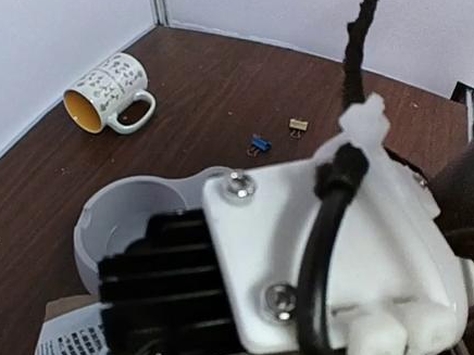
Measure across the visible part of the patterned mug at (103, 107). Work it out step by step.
True size ~ 13.5 cm
Edge pixels: (79, 125), (147, 77)
Apparent size = sqrt((147 - 79)**2 + (125 - 77)**2) = 83 px
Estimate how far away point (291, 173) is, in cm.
7.1
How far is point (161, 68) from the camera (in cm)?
67.3
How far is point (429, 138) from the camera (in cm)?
49.8
